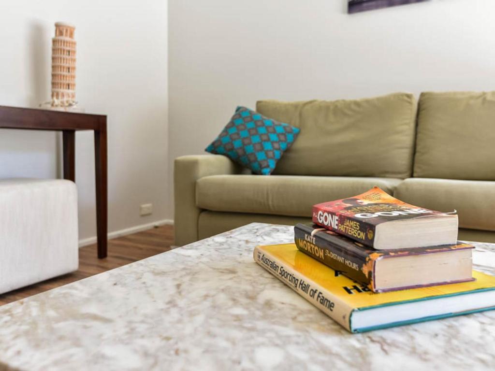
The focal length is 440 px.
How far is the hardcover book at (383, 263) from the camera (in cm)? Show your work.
Edge pixels: (295, 246), (472, 268)
Real span ≈ 25.1 cm
Span in the image = sqrt((472 - 295)^2 + (268 - 246)^2) = 178 px
Depth = focal length * real span / span in the image = 440 * 25.1 / 178 = 62.0 cm
